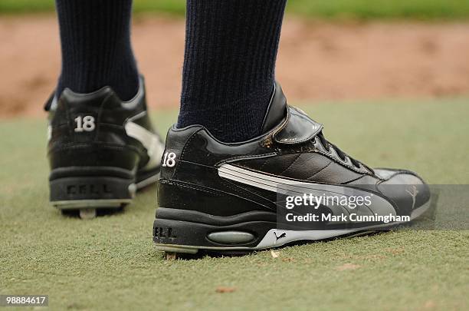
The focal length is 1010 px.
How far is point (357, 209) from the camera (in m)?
1.144
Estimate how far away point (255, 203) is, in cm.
111.0
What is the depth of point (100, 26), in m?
1.333
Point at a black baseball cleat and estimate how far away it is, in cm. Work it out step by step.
Pixel: (273, 188)
Opposite edges: (158, 190), (427, 186)
Span in the image = sqrt((427 - 158)^2 + (190 - 186)^2) = 269 px
Actual span: about 29.5 cm
Distance = focal length * actual span / span in the image = 1010 * 29.5 / 269 = 110.8 cm
